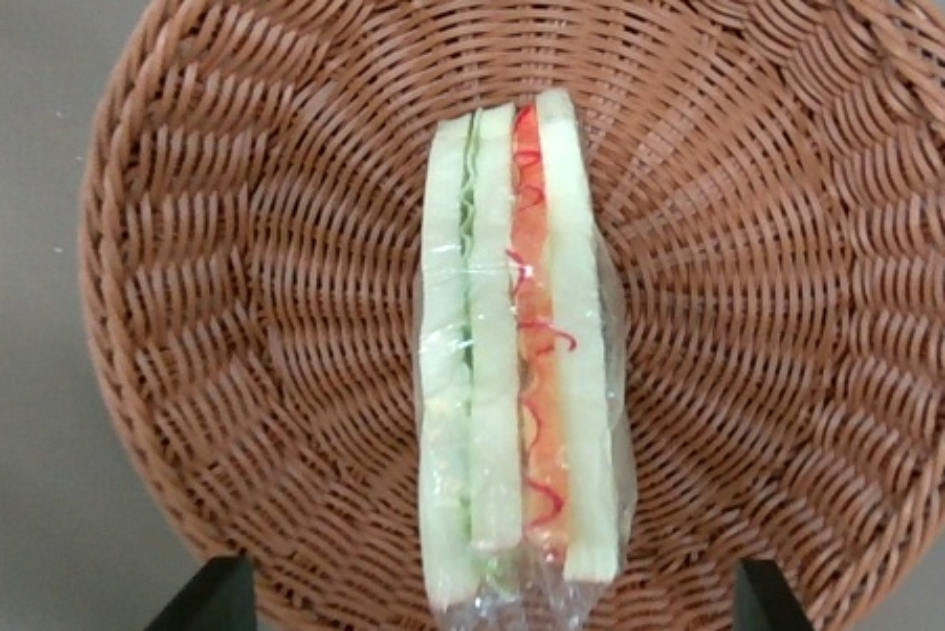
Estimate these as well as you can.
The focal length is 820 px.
lateral delta fingertips to the round reddish-brown wicker basket at pixel (x=799, y=158)
1. right by 9.3 cm 2. left by 9.3 cm
Answer: 1.
how far do the fingers have to go forward to get to the round reddish-brown wicker basket at pixel (x=799, y=158)
1. 12.4 cm 2. 17.9 cm
Answer: 1.
Based on the wrist camera, what up or down move of the end effector aligns it with the round reddish-brown wicker basket at pixel (x=799, y=158)?
1. down by 8.4 cm 2. up by 8.4 cm
Answer: 2.
